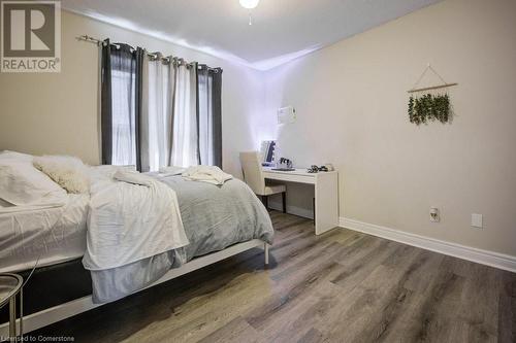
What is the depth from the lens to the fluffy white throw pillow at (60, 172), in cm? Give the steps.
Edges: (33, 165), (87, 166)
True span across the view ≈ 34.4 cm
Span in the image = √((87 − 33)² + (166 − 165)²) = 54 px
Focal length ≈ 230 px
Distance from the camera = focal length × true span / span in the image = 230 × 34.4 / 54 = 146.5 cm
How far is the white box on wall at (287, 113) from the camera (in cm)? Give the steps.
Edges: (277, 115), (296, 115)
True span across the view ≈ 31.2 cm
Span in the image = 296 − 277 = 19 px
Distance from the camera = focal length × true span / span in the image = 230 × 31.2 / 19 = 377.7 cm
